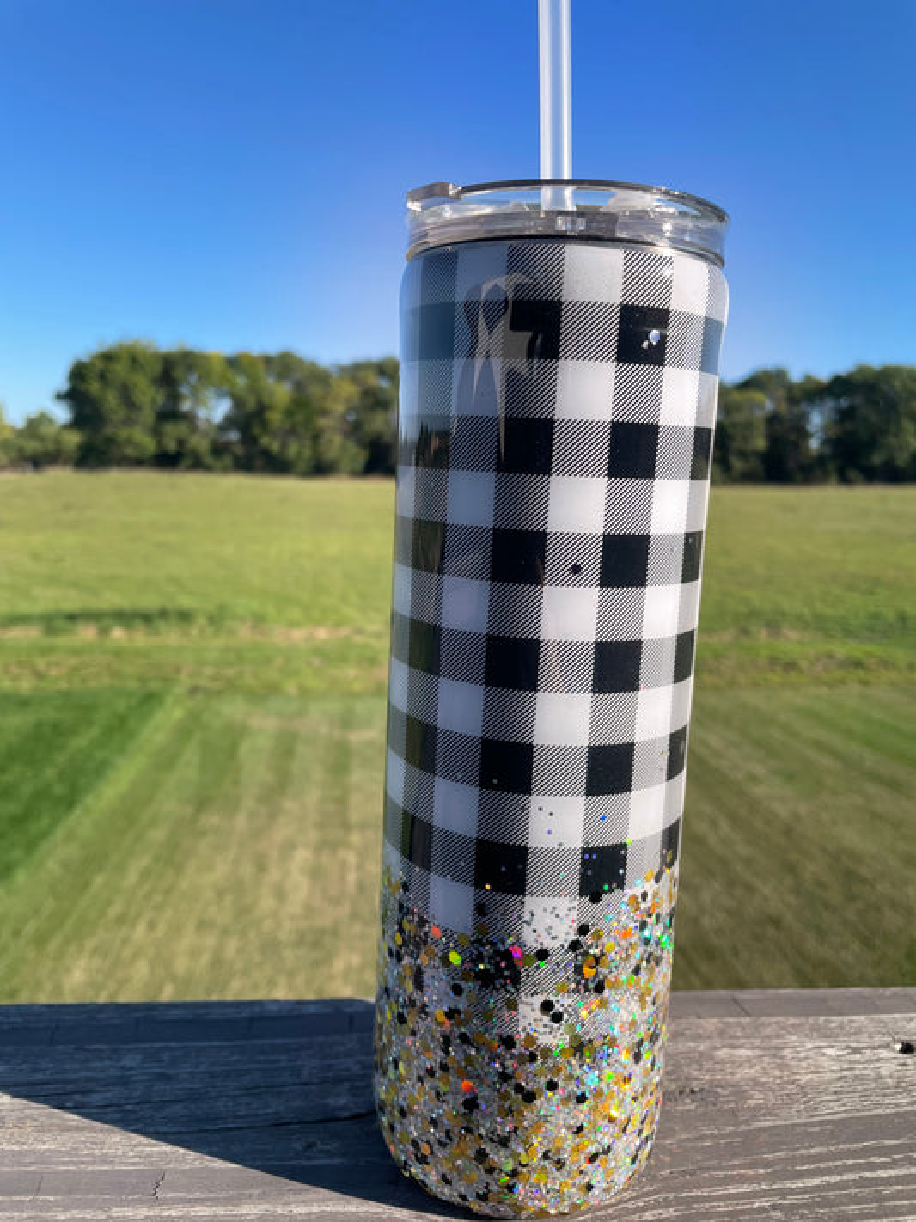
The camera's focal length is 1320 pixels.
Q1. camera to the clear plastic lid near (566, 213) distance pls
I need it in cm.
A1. 29.7cm.

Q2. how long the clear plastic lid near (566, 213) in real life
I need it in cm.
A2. 7.3cm.

